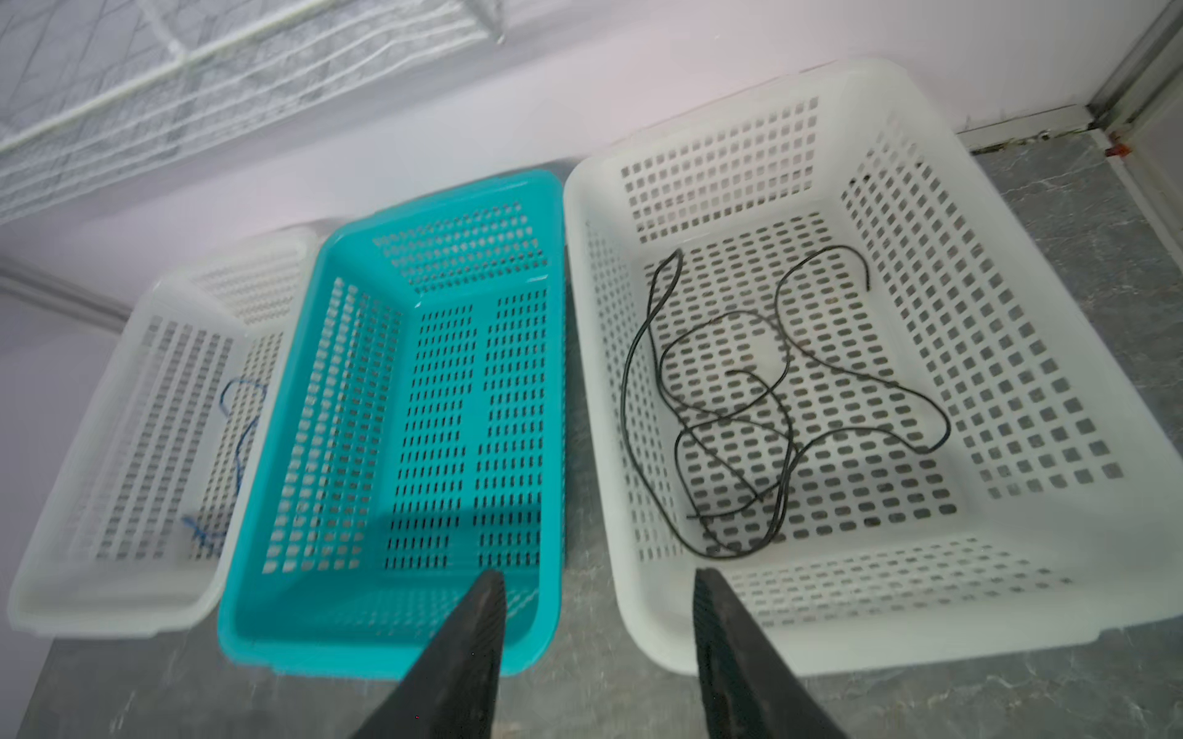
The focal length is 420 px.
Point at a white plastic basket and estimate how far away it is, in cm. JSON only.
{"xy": [1008, 542], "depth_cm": 23.8}
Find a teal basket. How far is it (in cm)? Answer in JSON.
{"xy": [408, 488], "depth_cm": 40.5}
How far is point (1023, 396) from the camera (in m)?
0.236
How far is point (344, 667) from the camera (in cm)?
25.7
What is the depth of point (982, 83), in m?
0.355
